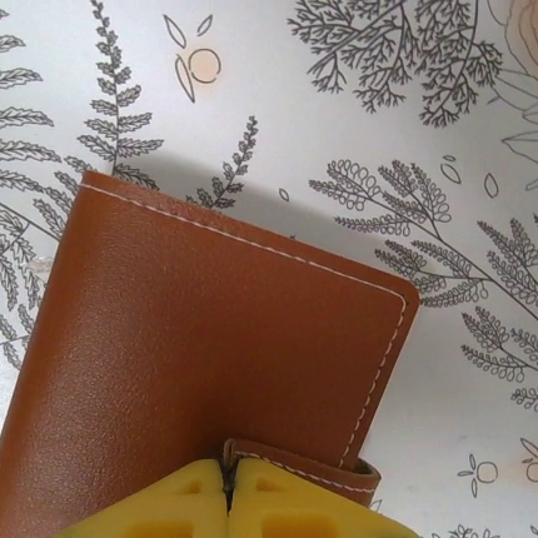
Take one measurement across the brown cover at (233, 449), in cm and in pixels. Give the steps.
Real span ≈ 7.8 cm
Edges: (18, 383), (372, 492)
Apparent span = sqrt((372 - 18)^2 + (492 - 383)^2) = 370 px
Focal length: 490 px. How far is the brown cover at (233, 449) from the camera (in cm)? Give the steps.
Depth = focal length * real span / apparent span = 490 * 7.8 / 370 = 10.3 cm
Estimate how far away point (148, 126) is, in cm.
10.9
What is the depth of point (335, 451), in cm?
10.2
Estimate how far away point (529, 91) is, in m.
0.11
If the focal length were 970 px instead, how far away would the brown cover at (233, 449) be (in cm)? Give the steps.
Depth = focal length * real span / apparent span = 970 * 7.8 / 370 = 20.4 cm
